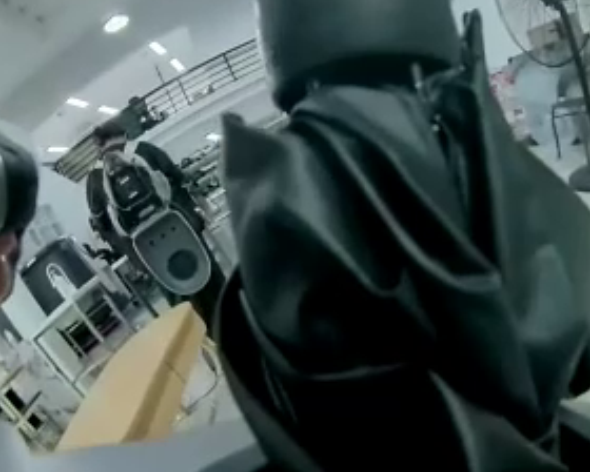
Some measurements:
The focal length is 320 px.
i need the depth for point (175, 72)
311.0 in
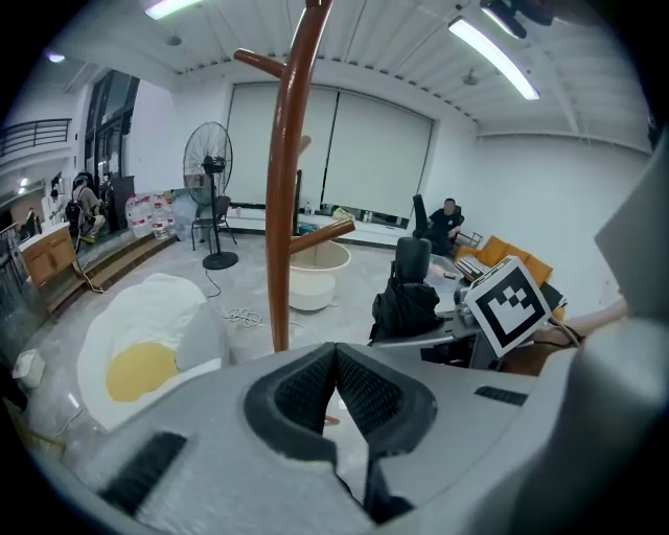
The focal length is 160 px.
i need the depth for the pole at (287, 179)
5.9 in
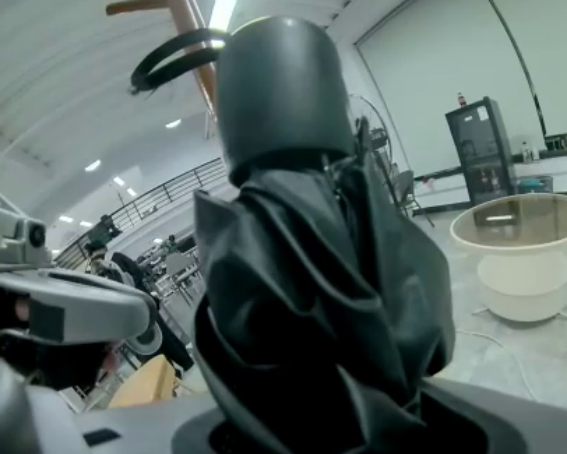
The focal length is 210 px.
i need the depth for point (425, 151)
92.9 in
